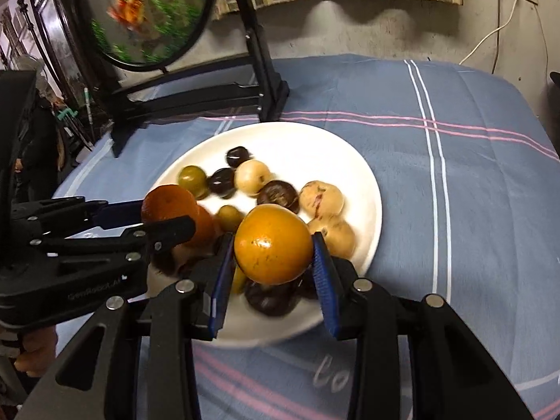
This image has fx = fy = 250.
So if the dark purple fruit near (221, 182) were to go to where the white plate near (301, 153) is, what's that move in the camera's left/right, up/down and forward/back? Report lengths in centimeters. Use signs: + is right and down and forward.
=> (8.9, -3.3, 1.3)
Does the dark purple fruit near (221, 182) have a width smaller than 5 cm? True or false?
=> true
